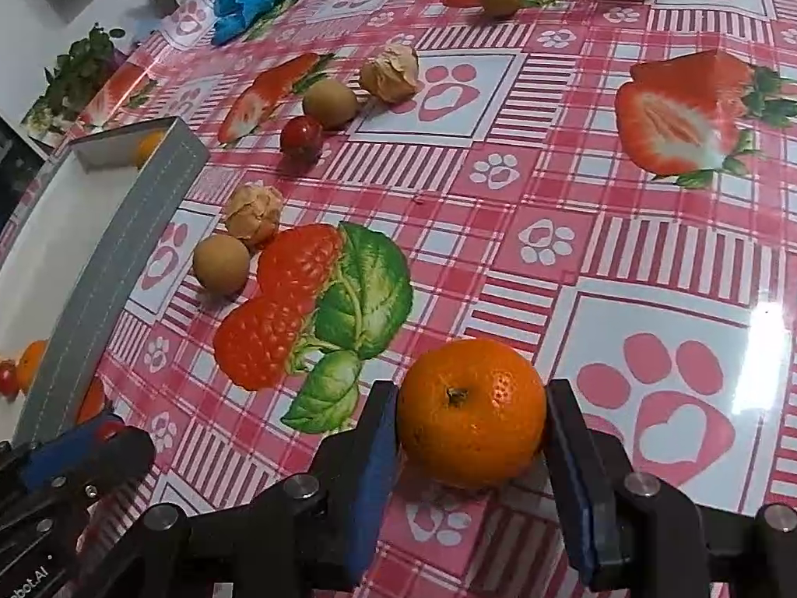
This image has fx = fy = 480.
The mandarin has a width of 3 cm.
